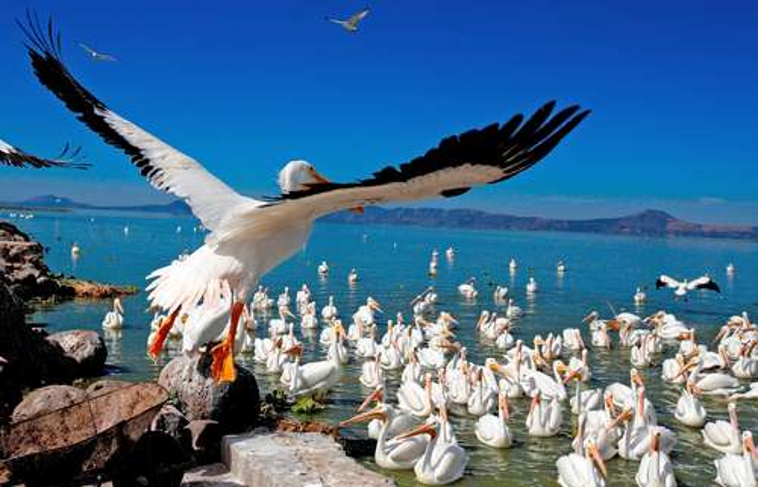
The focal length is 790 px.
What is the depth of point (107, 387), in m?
6.113
